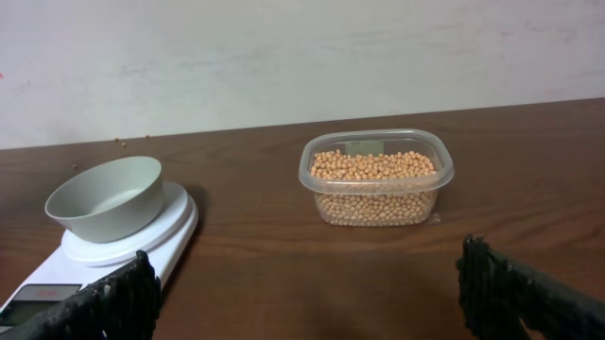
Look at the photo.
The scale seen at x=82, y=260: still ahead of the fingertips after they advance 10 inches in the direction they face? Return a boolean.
False
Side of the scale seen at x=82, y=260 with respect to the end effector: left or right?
Left
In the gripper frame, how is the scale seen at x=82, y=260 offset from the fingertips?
8.8 inches left, 5.6 inches down, 6.7 inches forward
